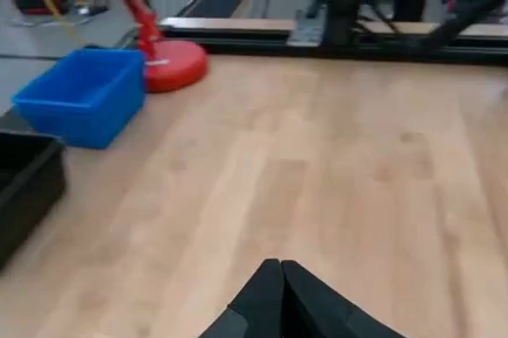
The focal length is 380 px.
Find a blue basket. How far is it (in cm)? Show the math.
Pixel: (54, 104)
Opposite edges: (13, 98), (143, 98)
Apparent span = 143 − 13 = 130 px
Physical span ≈ 16.4 cm
Depth = focal length × physical span ÷ apparent span = 380 × 16.4 ÷ 130 = 47.9 cm
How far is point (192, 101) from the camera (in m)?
0.563
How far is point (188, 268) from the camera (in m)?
0.347
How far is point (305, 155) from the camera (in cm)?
45.3
